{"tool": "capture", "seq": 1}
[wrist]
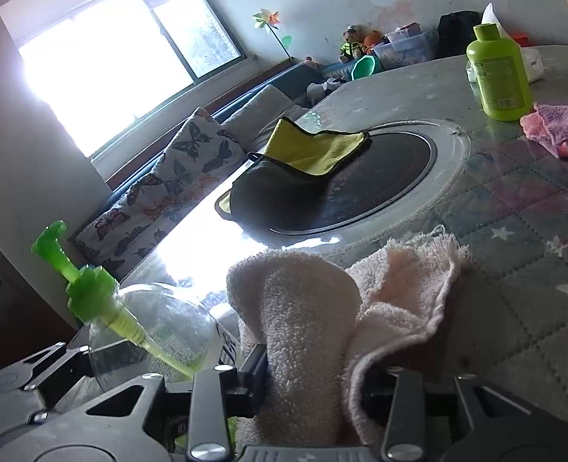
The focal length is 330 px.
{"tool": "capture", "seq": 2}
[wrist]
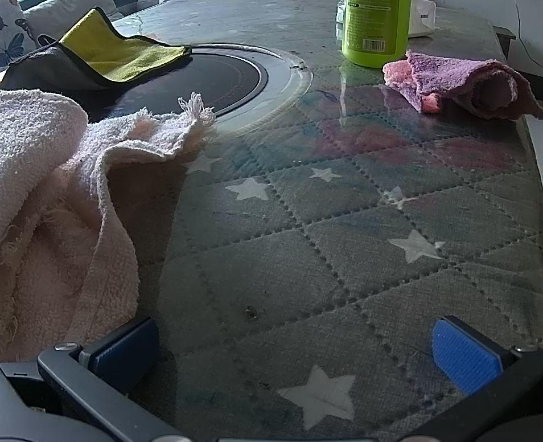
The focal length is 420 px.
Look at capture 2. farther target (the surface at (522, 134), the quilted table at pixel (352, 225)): surface at (522, 134)
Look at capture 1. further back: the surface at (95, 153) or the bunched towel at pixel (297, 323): surface at (95, 153)
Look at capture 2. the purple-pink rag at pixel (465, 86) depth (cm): 28
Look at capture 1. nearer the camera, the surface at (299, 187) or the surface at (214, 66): surface at (299, 187)
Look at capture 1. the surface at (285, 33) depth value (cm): 269
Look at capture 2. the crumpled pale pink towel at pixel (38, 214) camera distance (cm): 16
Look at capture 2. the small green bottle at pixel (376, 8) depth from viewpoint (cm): 36
